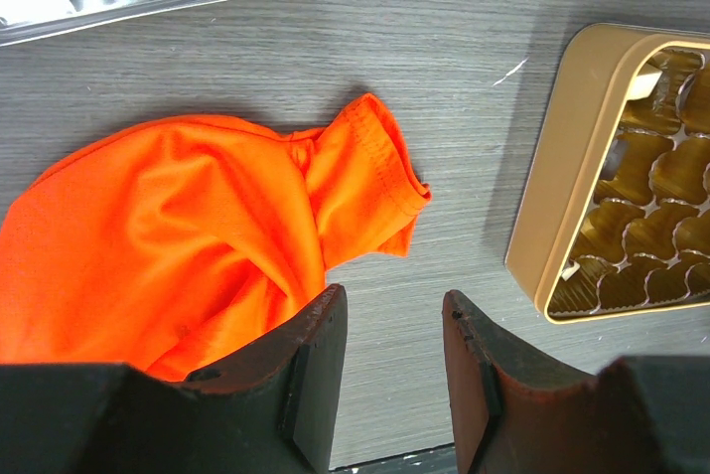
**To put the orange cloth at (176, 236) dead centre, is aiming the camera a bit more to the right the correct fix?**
no

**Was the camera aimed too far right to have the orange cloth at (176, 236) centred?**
yes

